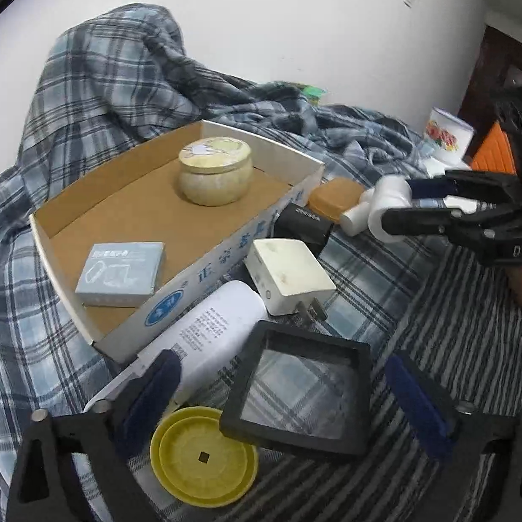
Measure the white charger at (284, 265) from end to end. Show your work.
Actual span ≈ 5.4 cm
Edges: (271, 238), (307, 310)
Apparent span = √((307 − 271)² + (310 − 238)²) = 80 px
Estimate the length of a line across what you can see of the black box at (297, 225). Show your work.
Actual span ≈ 4.2 cm
Edges: (277, 216), (327, 240)
Apparent span = √((327 − 277)² + (240 − 216)²) = 55 px
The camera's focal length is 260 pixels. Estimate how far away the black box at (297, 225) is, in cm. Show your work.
Depth = focal length × actual span / apparent span = 260 × 4.2 / 55 = 19.9 cm
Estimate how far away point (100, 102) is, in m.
0.182
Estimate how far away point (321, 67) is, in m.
0.566
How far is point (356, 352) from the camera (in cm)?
14.0
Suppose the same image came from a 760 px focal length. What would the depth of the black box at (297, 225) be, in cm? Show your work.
Depth = focal length × actual span / apparent span = 760 × 4.2 / 55 = 58.0 cm
